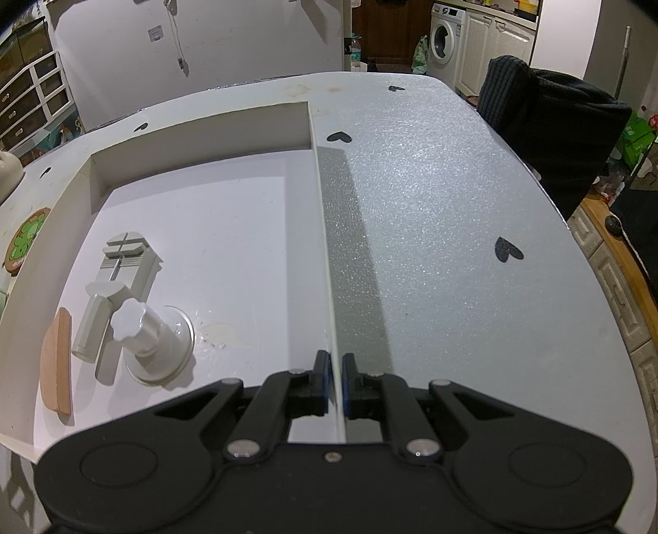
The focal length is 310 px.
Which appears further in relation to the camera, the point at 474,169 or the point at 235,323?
the point at 474,169

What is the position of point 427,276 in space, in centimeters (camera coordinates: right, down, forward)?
(6.1, -0.5, 20.0)

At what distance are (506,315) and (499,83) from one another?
337mm

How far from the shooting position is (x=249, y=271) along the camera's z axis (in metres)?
0.205

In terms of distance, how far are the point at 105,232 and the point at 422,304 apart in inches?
11.61

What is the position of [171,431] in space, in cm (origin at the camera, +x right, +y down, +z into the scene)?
(-3.6, 3.2, 5.4)

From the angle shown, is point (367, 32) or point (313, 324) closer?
point (313, 324)

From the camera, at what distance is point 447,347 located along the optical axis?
0.171m

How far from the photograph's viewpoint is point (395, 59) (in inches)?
93.25

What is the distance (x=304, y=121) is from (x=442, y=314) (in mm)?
222

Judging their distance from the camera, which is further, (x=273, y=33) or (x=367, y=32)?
(x=367, y=32)

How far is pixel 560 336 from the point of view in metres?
0.170

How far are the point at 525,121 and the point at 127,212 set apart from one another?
1.715 ft

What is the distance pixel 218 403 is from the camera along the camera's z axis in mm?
70

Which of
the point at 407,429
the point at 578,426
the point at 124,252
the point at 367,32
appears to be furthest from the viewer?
the point at 367,32

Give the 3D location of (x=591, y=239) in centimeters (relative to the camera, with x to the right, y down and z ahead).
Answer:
(113.4, -20.1, 100.3)

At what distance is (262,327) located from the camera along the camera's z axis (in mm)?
180

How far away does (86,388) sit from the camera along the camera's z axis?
15.2 centimetres

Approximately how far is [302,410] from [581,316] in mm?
216

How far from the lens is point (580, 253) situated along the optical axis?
211 millimetres

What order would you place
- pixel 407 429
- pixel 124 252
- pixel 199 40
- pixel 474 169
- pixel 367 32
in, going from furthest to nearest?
1. pixel 367 32
2. pixel 199 40
3. pixel 474 169
4. pixel 124 252
5. pixel 407 429

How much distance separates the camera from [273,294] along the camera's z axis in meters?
0.193

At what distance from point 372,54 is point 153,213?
302.3cm
